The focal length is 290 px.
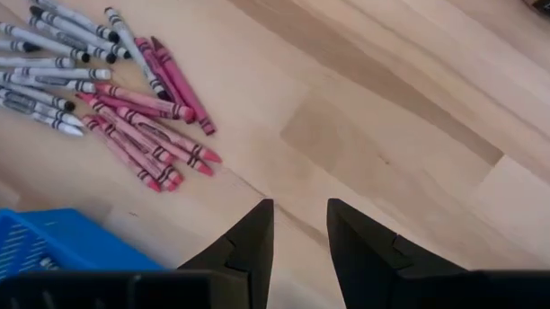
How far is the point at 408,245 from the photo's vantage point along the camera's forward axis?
6.9 cm

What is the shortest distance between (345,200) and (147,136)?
0.565 ft

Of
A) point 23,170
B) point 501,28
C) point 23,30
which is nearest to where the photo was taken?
point 501,28

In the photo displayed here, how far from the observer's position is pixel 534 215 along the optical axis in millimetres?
227

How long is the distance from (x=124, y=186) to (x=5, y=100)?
126 mm

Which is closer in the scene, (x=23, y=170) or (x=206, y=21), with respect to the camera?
(x=206, y=21)

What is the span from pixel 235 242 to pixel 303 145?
0.575 feet

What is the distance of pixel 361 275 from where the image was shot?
0.244 feet

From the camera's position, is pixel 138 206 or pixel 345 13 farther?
pixel 138 206

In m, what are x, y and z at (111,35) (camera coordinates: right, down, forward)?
(-0.133, -0.097, 0.238)

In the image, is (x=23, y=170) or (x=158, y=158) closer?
(x=158, y=158)

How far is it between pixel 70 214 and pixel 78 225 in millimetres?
18

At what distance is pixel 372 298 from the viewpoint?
69 mm

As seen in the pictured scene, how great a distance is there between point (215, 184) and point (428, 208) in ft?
0.582

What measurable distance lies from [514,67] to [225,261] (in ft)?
0.860

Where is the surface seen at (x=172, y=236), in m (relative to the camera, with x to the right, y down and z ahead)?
(-0.092, 0.073, 0.258)

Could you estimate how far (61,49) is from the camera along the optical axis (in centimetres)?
24.2

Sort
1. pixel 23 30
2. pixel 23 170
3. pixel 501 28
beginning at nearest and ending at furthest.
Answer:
1. pixel 501 28
2. pixel 23 30
3. pixel 23 170

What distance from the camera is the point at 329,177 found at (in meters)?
0.240

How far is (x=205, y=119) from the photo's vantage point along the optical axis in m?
0.238

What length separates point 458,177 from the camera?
0.230 metres

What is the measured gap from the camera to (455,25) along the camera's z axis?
21.9cm

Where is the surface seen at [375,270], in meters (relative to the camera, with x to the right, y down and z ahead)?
(0.023, 0.027, 0.067)
